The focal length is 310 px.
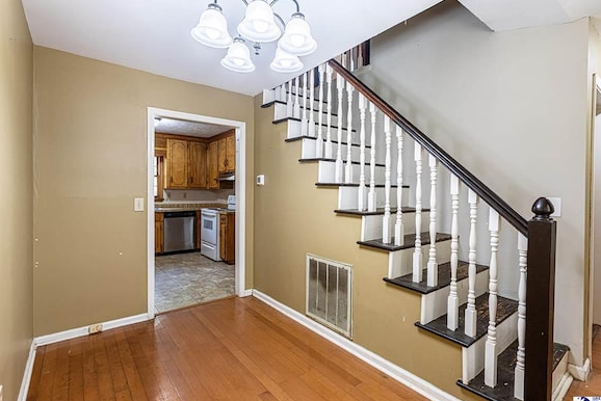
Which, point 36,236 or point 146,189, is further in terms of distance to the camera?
point 146,189

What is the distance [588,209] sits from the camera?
194cm

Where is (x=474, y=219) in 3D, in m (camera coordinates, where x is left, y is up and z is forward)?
(-0.93, -0.10, 1.63)

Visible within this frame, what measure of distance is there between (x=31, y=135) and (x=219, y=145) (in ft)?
12.1

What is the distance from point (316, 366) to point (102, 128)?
258 cm

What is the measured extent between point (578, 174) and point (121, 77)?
3.56 metres

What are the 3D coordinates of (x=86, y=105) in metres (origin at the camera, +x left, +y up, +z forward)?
(1.78, 0.79, 2.61)

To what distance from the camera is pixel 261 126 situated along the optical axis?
11.4ft

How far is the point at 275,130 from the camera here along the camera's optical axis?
129 inches

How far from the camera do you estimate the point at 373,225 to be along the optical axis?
232 cm

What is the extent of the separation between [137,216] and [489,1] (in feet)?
10.2

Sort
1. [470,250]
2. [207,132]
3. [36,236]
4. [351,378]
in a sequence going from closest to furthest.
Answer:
[470,250] < [351,378] < [36,236] < [207,132]

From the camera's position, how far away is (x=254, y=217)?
142 inches

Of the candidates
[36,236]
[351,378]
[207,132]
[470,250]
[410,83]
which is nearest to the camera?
[470,250]

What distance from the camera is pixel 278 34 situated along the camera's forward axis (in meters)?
1.52

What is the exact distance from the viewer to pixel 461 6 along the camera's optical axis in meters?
2.45

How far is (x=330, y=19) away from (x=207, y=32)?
2.82 feet

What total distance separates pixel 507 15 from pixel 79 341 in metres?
3.90

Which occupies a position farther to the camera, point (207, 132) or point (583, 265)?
point (207, 132)

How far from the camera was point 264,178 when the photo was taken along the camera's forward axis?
11.2ft

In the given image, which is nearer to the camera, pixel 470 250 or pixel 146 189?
pixel 470 250

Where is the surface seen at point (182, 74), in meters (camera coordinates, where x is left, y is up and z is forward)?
(1.11, 1.19, 2.93)

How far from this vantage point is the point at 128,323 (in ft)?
9.30
